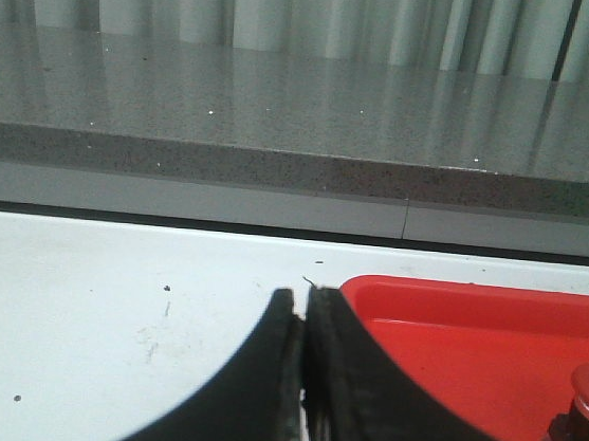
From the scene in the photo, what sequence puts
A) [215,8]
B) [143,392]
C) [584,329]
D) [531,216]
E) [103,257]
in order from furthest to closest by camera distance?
1. [215,8]
2. [531,216]
3. [103,257]
4. [584,329]
5. [143,392]

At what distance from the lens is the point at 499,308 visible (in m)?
0.423

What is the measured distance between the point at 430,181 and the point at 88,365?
1.133 feet

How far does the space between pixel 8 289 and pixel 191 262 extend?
0.487 feet

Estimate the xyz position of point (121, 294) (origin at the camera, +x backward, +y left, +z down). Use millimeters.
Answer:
(-439, 144, 61)

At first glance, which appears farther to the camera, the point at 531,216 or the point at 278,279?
the point at 531,216

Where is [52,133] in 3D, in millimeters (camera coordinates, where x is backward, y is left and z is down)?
(-518, 237, -85)

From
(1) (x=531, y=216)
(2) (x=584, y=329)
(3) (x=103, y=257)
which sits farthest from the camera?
(1) (x=531, y=216)

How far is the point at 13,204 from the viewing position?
0.563 m

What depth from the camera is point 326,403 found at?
8.7cm

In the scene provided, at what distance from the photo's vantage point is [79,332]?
393mm

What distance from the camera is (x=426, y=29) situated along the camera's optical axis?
3.467 ft

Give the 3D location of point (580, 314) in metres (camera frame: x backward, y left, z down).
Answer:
(-0.422, -0.233, 0.077)

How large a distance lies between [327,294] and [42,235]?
472 millimetres

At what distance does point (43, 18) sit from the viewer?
1.085 metres

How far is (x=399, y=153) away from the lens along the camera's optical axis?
1.762 feet

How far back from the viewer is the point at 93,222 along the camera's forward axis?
54.9cm

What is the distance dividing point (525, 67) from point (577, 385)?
3.117 feet

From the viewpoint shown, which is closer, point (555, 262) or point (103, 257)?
point (103, 257)

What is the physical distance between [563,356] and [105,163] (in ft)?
1.479

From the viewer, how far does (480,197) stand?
0.521m

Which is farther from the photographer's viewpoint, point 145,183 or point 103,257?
point 145,183

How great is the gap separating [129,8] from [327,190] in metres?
0.766
